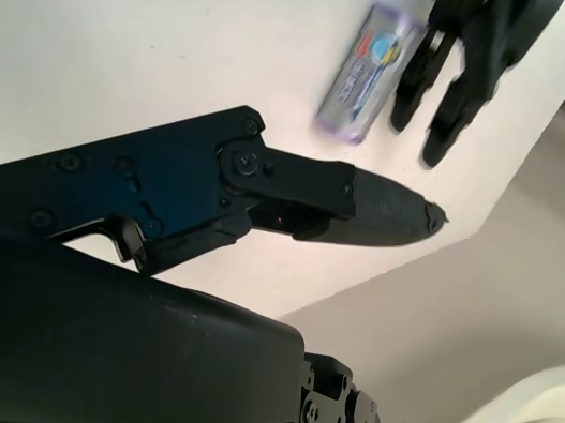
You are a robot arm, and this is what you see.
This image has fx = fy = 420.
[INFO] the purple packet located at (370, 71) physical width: 0.048 meters
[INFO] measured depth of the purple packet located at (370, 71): 0.350 meters
